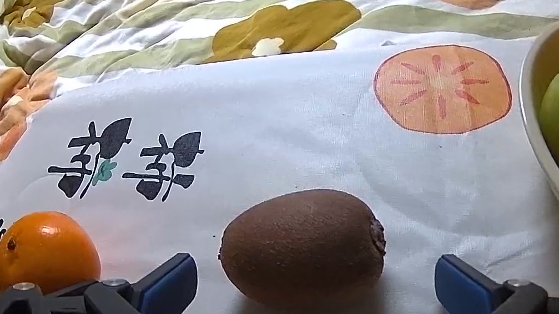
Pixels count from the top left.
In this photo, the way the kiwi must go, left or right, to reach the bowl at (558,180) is right.
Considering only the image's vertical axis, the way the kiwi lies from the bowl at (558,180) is down.
